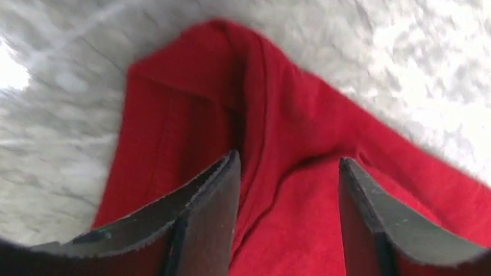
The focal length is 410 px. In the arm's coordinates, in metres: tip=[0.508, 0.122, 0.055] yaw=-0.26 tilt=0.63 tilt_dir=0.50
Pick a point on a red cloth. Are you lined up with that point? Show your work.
Red cloth: pixel (219, 92)
Spot straight below the gripper: (259, 130)
Offset right in the image ≈ -0.014 m
Offset up in the image ≈ 0.018 m
Image right, in the arm's axes = (cos(yaw), sin(yaw)) = (cos(-0.26), sin(-0.26)) = (0.966, -0.257)
Image up, in the arm's axes = (-sin(yaw), cos(yaw)) = (0.257, 0.966)
Move = offset right × image right + offset up × image up = -0.014 × (0.966, -0.257) + 0.018 × (0.257, 0.966) = (-0.009, 0.021) m
Target = tip + move = (0.508, 0.122) + (-0.009, 0.021) = (0.499, 0.143) m
Distance to move = √((-0.009)² + 0.021²) = 0.023 m
Lined up (within 0.02 m)? 0.023 ≥ 0.02, so no
